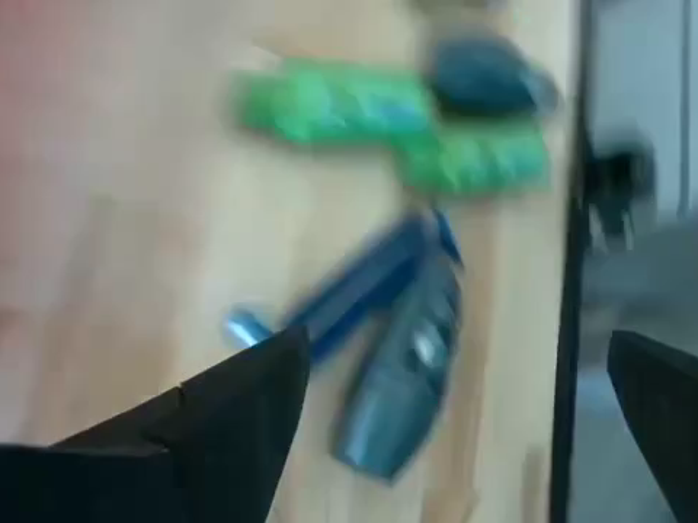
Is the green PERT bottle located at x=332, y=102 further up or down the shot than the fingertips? The green PERT bottle located at x=332, y=102 is further up in the shot.
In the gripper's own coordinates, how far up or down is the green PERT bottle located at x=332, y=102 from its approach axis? Move the gripper 0.052 meters up.
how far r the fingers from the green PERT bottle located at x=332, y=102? It measures 0.187 meters.
